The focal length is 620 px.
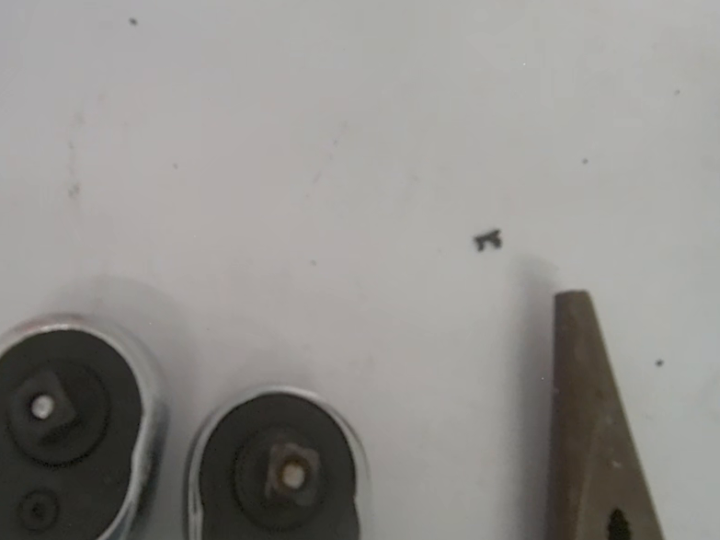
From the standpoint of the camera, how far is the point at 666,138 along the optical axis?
0.13 meters

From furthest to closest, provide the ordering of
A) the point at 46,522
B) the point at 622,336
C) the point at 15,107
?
the point at 622,336 → the point at 15,107 → the point at 46,522

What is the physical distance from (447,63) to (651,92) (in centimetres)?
4.1

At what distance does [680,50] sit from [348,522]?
0.11 meters

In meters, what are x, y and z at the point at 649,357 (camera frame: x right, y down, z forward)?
(0.052, 0.016, 0.121)

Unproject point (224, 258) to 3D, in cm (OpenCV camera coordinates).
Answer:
(-2.3, -0.2, 10.3)

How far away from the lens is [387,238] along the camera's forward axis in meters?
0.11

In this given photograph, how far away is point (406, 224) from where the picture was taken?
11.3 cm

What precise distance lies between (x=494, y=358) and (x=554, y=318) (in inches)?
0.46

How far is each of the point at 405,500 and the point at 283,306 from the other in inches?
1.46

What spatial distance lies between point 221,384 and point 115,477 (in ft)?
0.08

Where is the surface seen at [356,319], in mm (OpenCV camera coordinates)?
(-1, 8, 107)

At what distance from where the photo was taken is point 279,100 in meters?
0.11

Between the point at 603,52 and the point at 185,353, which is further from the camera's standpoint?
the point at 603,52

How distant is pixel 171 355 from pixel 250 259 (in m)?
0.02

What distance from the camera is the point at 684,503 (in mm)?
118

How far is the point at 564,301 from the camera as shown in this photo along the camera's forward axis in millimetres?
109

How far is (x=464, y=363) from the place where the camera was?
0.365 feet

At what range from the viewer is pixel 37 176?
0.10 metres

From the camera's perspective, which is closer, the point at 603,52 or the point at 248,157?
the point at 248,157

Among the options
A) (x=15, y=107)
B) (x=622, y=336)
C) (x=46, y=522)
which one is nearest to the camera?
(x=46, y=522)

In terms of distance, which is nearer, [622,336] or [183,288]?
[183,288]

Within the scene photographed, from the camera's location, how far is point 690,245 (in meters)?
0.13
